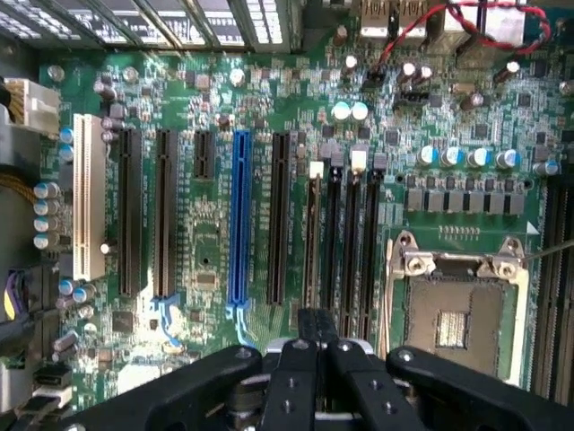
- Estimate how far from the lens the point at (x=535, y=77) is.
- ~0.179 metres
- Could you estimate how far the point at (x=45, y=253) is from the camera?
- ~0.194 metres
- Estimate the camera's range to the point at (x=289, y=279).
- ~0.191 metres
- Compute the norm of the vector from the point at (x=486, y=127) to the point at (x=321, y=92).
- ~0.087 metres
- Checking: how far is the point at (x=486, y=127) from my camera right now?
- ~0.181 metres
- Report the depth value at the point at (x=160, y=282).
- ~0.187 metres
- What's the camera depth reading for the point at (x=321, y=92)?
- ~0.184 metres
